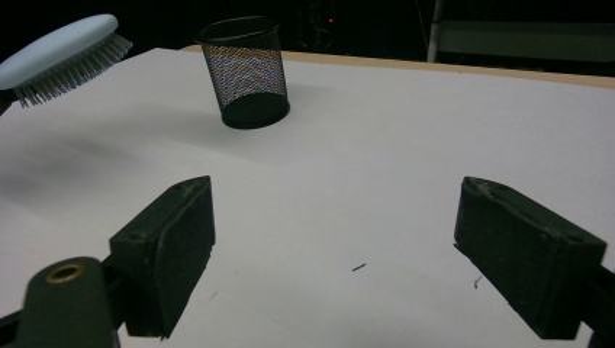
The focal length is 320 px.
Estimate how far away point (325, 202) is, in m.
0.249
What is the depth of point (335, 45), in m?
1.924
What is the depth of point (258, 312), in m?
0.183
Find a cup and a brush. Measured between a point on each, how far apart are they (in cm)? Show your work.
Cup: pixel (238, 41), depth ≈ 29.3 cm
Brush: pixel (77, 51), depth ≈ 27.9 cm
Offset across the image ≈ 14.2 cm
Depth offset = 29.3 - 27.9 = 1.4 cm
Straight-line distance = sqrt(offset across the image^2 + depth offset^2) = sqrt(14.2^2 + 1.4^2) = 14.3 cm
